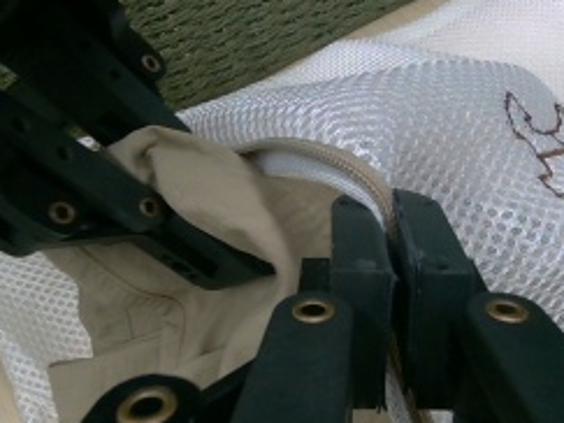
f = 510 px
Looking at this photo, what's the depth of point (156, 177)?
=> Its depth is about 0.132 m.
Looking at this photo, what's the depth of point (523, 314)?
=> 0.068 m.
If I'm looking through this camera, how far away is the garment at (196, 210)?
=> The garment at (196, 210) sits about 0.127 m away.
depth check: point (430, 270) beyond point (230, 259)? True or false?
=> False
